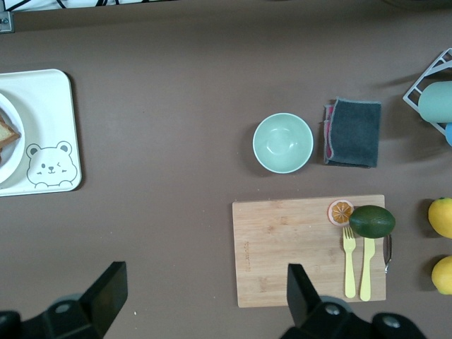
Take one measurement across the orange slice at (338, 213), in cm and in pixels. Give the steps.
Real size: about 5.7 cm
Edges: (335, 224), (344, 199)
Size in the image = sqrt((344 - 335)^2 + (224 - 199)^2) = 27 px
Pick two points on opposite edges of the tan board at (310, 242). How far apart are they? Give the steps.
Real size: about 18.7 cm
Edges: (308, 199), (312, 282)
Size in the image = sqrt((312 - 308)^2 + (282 - 199)^2) = 83 px
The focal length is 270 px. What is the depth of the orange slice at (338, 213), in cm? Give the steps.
Distance = focal length * real size / size in the image = 270 * 5.7 / 27 = 57.0 cm
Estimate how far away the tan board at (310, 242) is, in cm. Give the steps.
Distance = focal length * real size / size in the image = 270 * 18.7 / 83 = 60.8 cm
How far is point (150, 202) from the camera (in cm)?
61.0
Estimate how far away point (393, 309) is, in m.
0.611
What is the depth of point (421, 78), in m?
0.570
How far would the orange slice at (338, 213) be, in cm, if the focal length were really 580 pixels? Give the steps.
Distance = focal length * real size / size in the image = 580 * 5.7 / 27 = 122.4 cm
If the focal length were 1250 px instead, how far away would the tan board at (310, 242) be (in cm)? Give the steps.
Distance = focal length * real size / size in the image = 1250 * 18.7 / 83 = 281.6 cm
